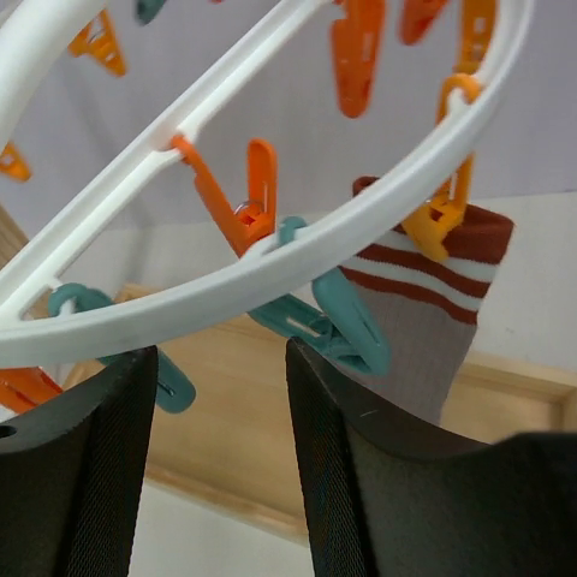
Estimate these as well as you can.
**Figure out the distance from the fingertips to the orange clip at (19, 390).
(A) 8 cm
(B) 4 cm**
(A)

